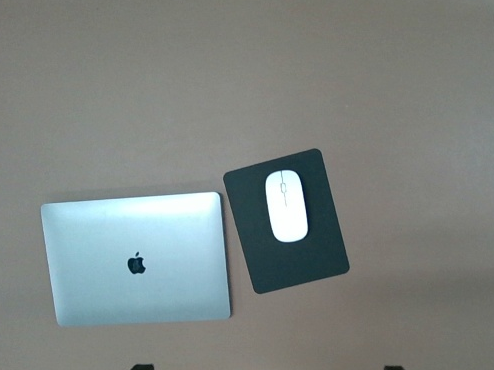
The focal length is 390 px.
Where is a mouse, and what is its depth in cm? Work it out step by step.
Location: (287, 206)
Opposite edges: (281, 171), (292, 241)
Span in pixels = √((292 - 281)² + (241 - 171)²) = 71 px
Physical span ≈ 11.2 cm
Depth = focal length × physical span / span in pixels = 390 × 11.2 / 71 = 61.5 cm
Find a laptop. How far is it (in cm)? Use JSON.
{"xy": [134, 257], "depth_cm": 64.3}
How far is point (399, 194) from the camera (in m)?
0.624
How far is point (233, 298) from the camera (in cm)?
65.3
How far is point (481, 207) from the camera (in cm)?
62.2
